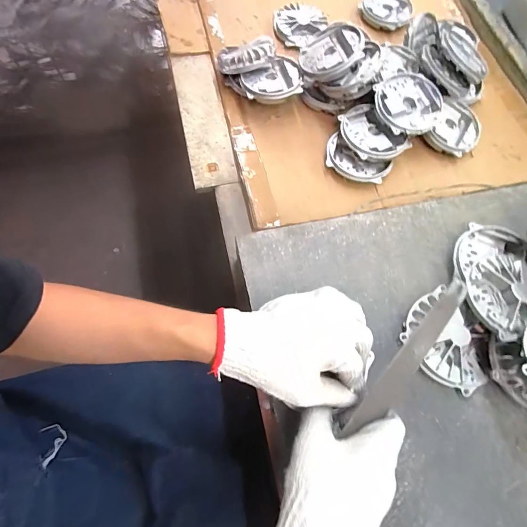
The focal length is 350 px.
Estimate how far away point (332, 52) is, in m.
0.58
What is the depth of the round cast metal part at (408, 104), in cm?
56.6
